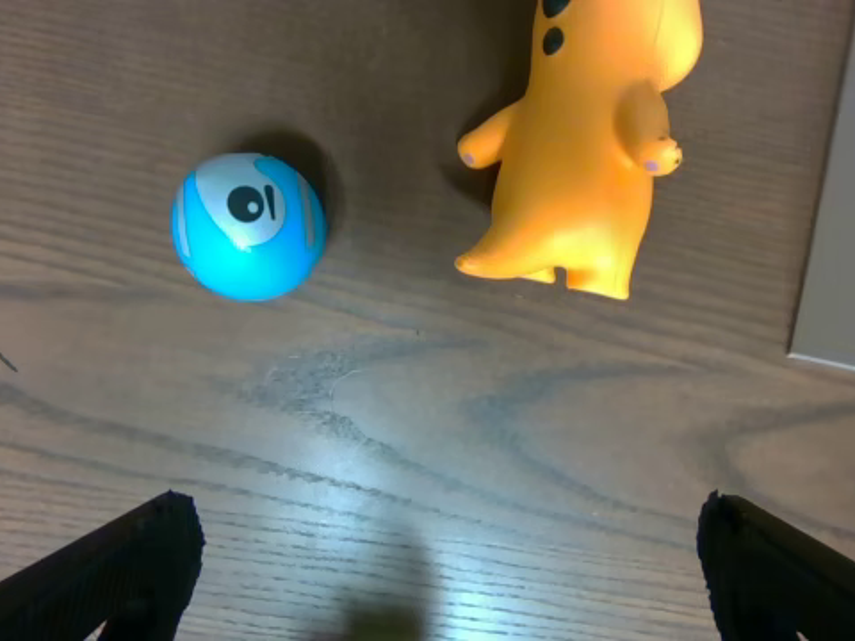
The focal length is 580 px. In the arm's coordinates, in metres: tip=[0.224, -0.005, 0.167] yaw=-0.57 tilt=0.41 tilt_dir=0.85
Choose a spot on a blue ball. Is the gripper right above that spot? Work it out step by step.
Blue ball: pixel (250, 225)
Where the gripper would land: (417, 372)
Error right in the picture: about -0.061 m
Error up in the picture: about 0.062 m
Picture right, in the arm's axes = (cos(yaw), sin(yaw)) = (cos(-0.57), sin(-0.57)) = (0.842, -0.540)
Picture up, in the arm's axes = (-sin(yaw), cos(yaw)) = (0.540, 0.842)
Move = error right * picture right + error up * picture up = -0.061 * (0.842, -0.540) + 0.062 * (0.540, 0.842) = (-0.018, 0.085) m
New position = tip + move = (0.224, -0.005) + (-0.018, 0.085) = (0.206, 0.080) m
Distance to move = sqrt((-0.018)^2 + 0.085^2) = 0.087 m
Lined up (within 0.02 m)? 0.087 >= 0.02, so no
